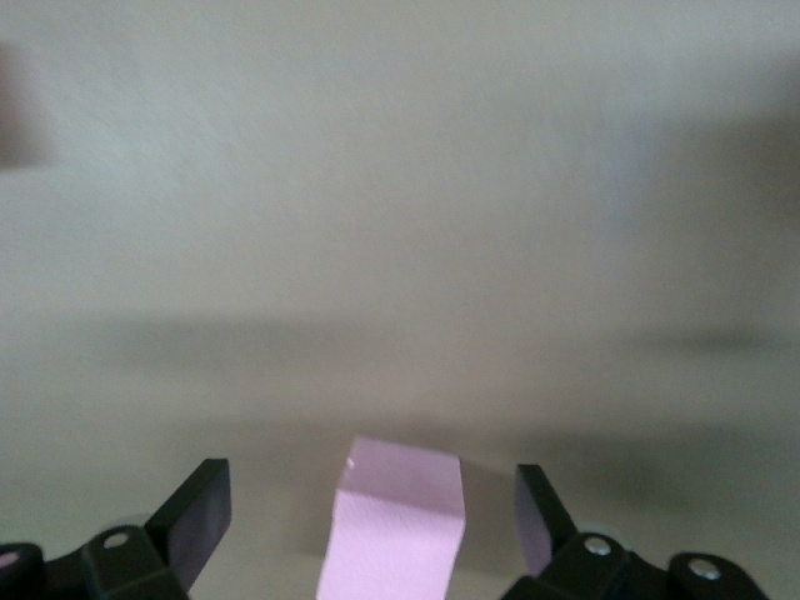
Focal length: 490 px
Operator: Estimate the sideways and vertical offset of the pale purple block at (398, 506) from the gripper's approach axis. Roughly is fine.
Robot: Move the gripper 1 centimeter to the right and 3 centimeters down.
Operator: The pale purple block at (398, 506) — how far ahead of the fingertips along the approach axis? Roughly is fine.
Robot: 5 centimeters in the pointing direction.
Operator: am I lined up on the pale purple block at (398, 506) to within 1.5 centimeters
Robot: no
